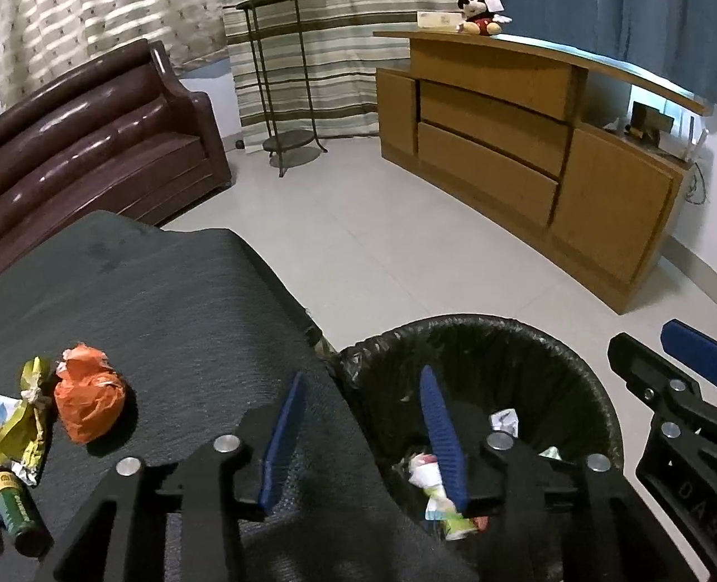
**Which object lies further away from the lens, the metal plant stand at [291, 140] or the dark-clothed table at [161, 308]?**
the metal plant stand

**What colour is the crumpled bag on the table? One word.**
Orange

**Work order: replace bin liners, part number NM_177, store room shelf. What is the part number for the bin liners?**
The part number is NM_177.

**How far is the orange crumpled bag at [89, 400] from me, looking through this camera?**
11.5 centimeters

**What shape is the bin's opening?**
Round

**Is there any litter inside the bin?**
Yes, there is some.

